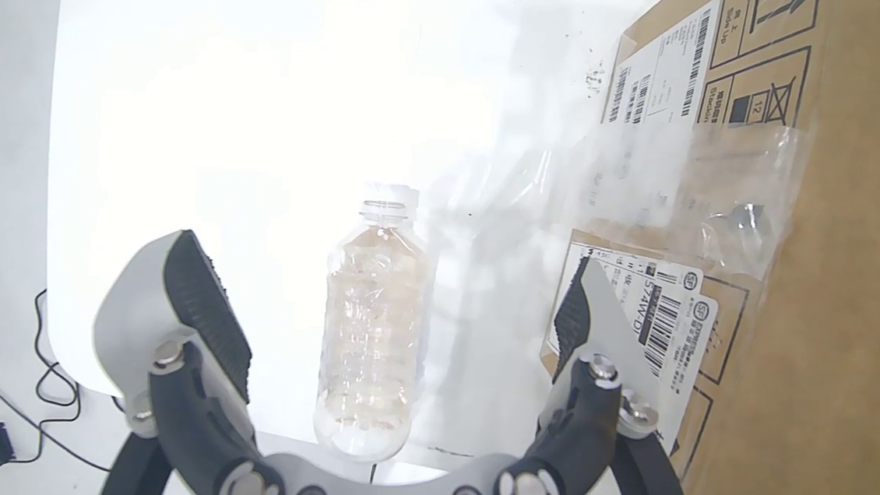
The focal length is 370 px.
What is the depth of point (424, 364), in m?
0.29
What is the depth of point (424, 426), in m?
0.30
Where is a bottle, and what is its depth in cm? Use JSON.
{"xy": [378, 272], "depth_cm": 25.8}
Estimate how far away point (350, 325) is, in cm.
26.0
